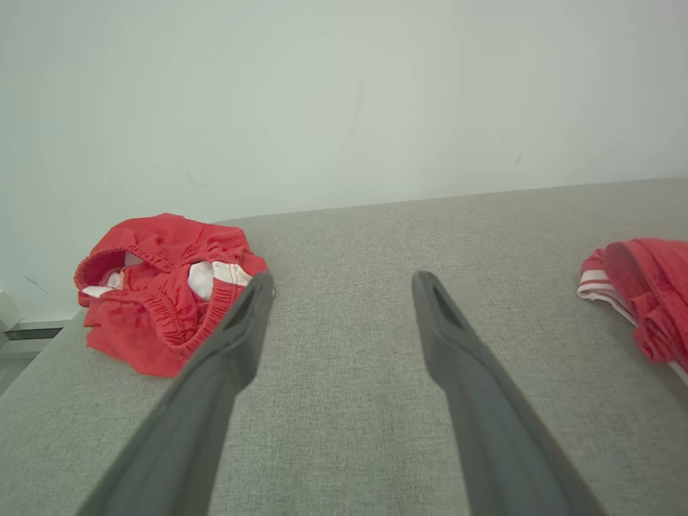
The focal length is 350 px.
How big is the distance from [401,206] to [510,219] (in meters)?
0.133

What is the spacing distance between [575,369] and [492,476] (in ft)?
0.650

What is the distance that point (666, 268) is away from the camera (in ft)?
0.707

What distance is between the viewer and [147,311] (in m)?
0.277

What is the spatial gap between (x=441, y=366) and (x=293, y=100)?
581mm

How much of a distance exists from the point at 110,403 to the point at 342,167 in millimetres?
500

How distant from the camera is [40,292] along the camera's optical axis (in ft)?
2.591

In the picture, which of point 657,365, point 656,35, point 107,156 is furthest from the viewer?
point 107,156

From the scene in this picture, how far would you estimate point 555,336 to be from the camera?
9.27 inches

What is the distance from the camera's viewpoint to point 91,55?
1.807ft

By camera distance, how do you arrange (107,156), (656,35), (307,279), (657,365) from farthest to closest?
1. (107,156)
2. (656,35)
3. (307,279)
4. (657,365)

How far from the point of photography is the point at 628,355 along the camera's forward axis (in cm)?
21.7

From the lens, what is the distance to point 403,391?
0.712 feet

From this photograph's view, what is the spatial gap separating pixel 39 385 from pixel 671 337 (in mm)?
454

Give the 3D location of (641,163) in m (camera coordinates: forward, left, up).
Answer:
(0.614, -0.526, 0.168)

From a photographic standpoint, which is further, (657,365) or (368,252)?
(368,252)

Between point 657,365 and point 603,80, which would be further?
point 603,80

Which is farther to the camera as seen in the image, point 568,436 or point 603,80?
point 603,80

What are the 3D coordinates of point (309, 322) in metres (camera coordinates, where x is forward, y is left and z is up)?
(0.277, 0.028, -0.052)

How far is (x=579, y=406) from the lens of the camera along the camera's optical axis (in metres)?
0.196

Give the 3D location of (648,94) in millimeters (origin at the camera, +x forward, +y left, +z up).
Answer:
(561, -495, 267)

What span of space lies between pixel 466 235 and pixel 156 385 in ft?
1.015

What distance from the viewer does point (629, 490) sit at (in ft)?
0.527
